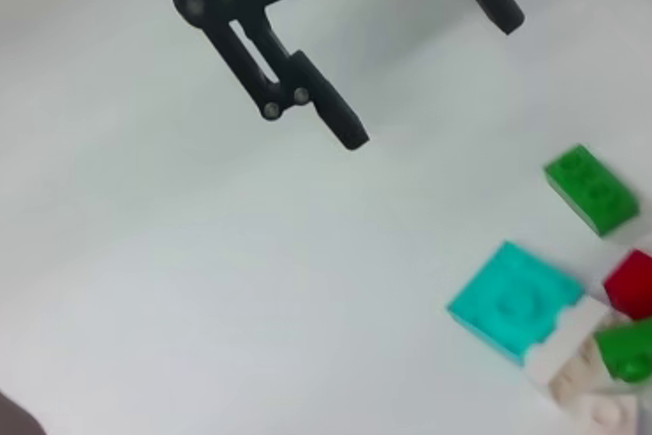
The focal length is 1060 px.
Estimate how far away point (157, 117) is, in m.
0.496
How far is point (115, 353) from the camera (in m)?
0.424
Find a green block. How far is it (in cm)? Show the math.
Location: (580, 178)
Opposite edges: (561, 157), (623, 223)
Apparent size = sqrt((623 - 561)**2 + (223 - 157)**2) = 91 px
Physical size ~ 3.1 cm
Distance = focal length * physical size / apparent size = 1060 * 3.1 / 91 = 36.1 cm
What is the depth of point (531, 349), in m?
0.331
